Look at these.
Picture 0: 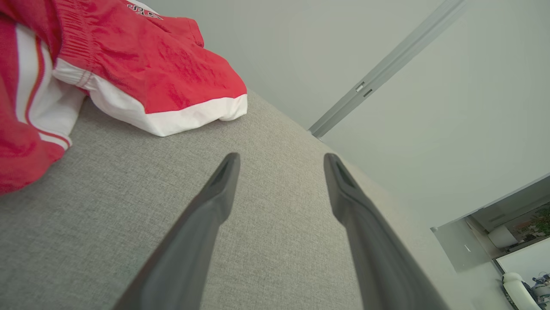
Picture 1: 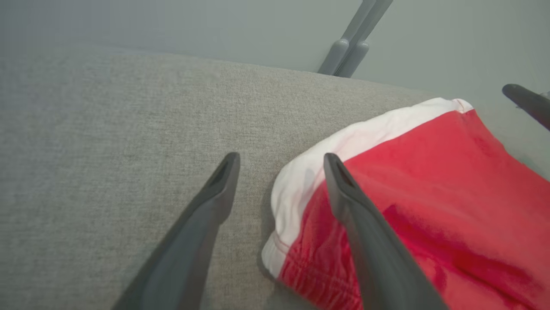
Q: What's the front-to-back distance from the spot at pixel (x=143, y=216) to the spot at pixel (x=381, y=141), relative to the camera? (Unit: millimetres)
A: My estimate is 68 mm.
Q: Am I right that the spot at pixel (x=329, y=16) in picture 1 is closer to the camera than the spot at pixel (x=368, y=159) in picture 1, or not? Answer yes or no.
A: no
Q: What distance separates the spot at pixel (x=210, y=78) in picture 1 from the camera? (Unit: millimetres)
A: Around 171 mm.
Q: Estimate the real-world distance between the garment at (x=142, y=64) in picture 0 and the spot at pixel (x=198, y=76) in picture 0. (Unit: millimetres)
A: Around 93 mm, point to point.
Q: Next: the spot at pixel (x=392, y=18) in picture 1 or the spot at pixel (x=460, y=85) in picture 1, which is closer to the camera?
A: The closer one is the spot at pixel (x=392, y=18) in picture 1.
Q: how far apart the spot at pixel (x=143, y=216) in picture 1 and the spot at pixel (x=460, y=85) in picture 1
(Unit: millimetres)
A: approx 950 mm
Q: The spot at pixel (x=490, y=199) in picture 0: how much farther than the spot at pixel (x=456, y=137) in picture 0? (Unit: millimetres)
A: Depth difference is 199 mm.
